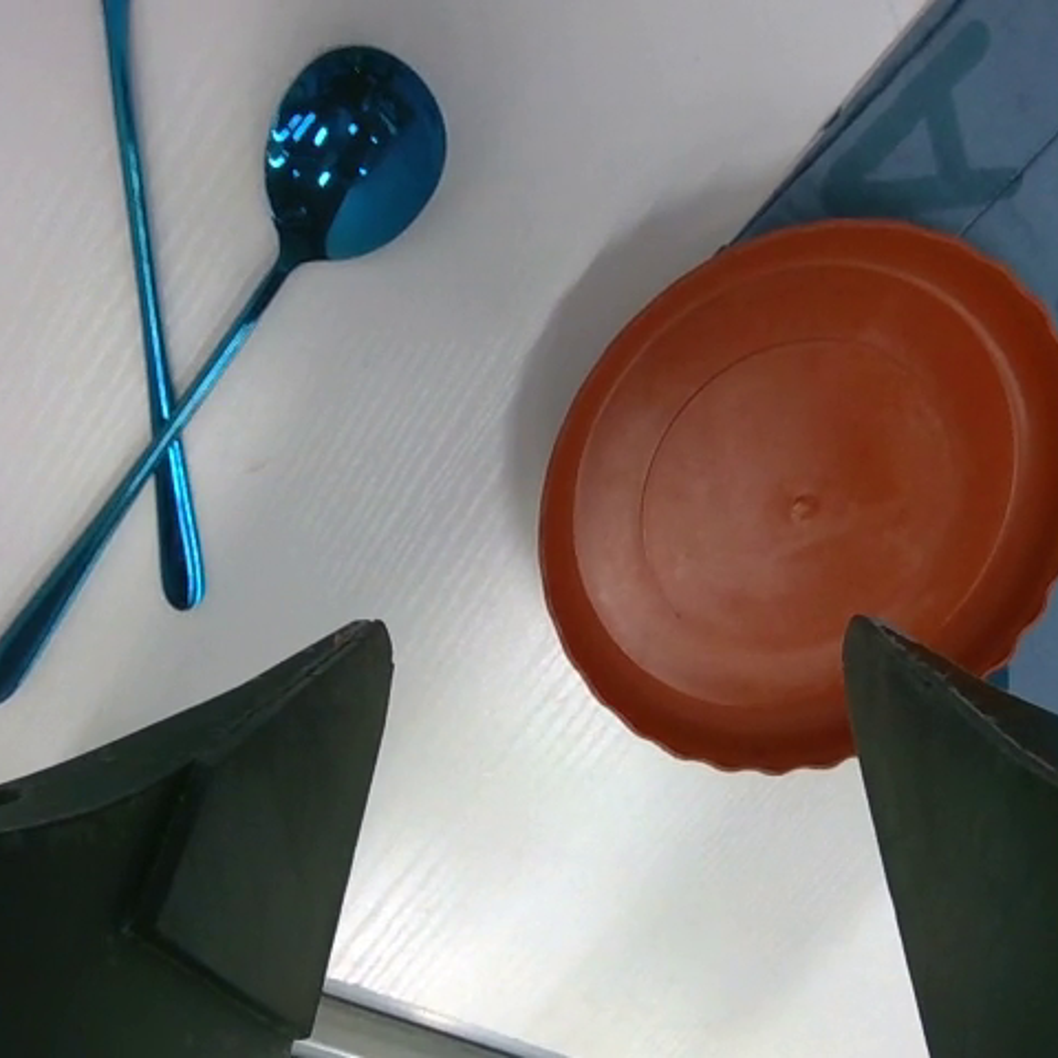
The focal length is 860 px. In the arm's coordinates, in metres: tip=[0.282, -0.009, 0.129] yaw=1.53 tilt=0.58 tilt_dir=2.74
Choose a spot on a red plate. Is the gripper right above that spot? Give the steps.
Red plate: at (834, 430)
Going straight down, the gripper lands at: (532, 472)
Error right in the image ~ 0.093 m
Error up in the image ~ 0.009 m
Image right, in the arm's axes = (cos(yaw), sin(yaw)) = (cos(1.53), sin(1.53)) = (0.041, 0.999)
Image up, in the arm's axes = (-sin(yaw), cos(yaw)) = (-0.999, 0.041)
Move = error right * image right + error up * image up = 0.093 * (0.041, 0.999) + 0.009 * (-0.999, 0.041) = (-0.005, 0.093) m
New position = tip + move = (0.282, -0.009) + (-0.005, 0.093) = (0.277, 0.084) m
Length of the move = sqrt((-0.005)**2 + 0.093**2) = 0.093 m
Lined up (within 0.02 m)? 0.093 >= 0.02, so no
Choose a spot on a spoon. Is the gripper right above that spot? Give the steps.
Spoon: at (355, 153)
Going straight down, the gripper lands at: (532, 472)
Error right in the image ~ -0.041 m
Error up in the image ~ 0.085 m
Image right, in the arm's axes = (cos(yaw), sin(yaw)) = (cos(1.53), sin(1.53)) = (0.041, 0.999)
Image up, in the arm's axes = (-sin(yaw), cos(yaw)) = (-0.999, 0.041)
Move = error right * image right + error up * image up = -0.041 * (0.041, 0.999) + 0.085 * (-0.999, 0.041) = (-0.087, -0.037) m
New position = tip + move = (0.282, -0.009) + (-0.087, -0.037) = (0.195, -0.046) m
Length of the move = sqrt((-0.087)**2 + (-0.037)**2) = 0.095 m
Lined up (within 0.02 m)? 0.095 >= 0.02, so no
